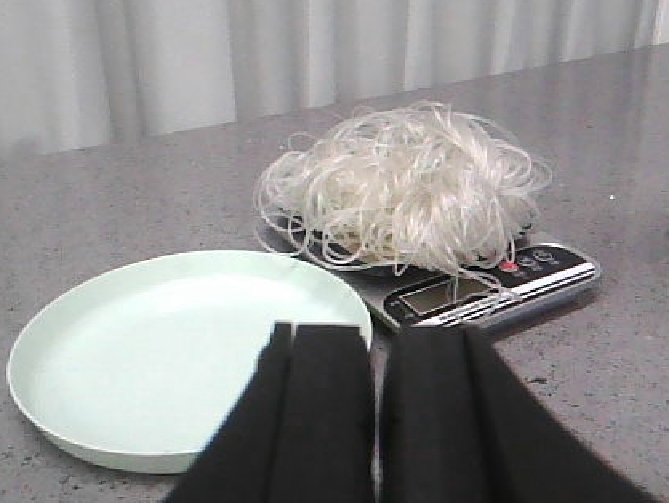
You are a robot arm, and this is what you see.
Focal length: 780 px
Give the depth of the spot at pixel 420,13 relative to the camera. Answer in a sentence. It's 89.4 cm away.
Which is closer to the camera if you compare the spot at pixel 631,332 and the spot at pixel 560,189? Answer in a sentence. The spot at pixel 631,332 is closer.
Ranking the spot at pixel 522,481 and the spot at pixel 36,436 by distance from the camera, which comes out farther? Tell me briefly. Looks like the spot at pixel 36,436.
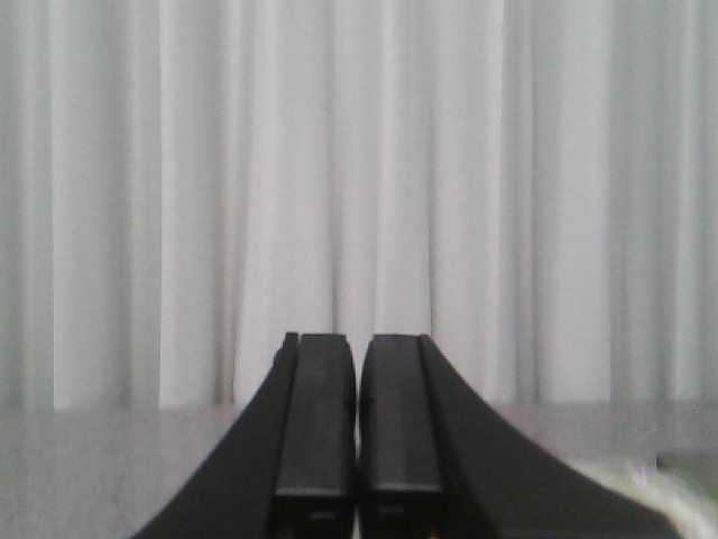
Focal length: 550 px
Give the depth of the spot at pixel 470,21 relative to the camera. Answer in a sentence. It's 73.6 cm away.
